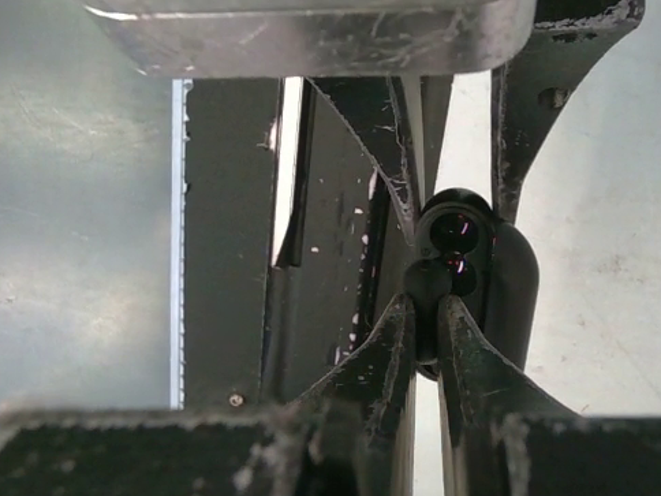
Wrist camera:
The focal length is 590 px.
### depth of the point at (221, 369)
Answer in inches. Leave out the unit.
16.5

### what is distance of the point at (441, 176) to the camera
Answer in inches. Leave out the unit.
12.7

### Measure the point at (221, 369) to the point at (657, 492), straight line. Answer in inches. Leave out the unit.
16.0

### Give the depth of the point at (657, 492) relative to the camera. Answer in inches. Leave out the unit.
1.1

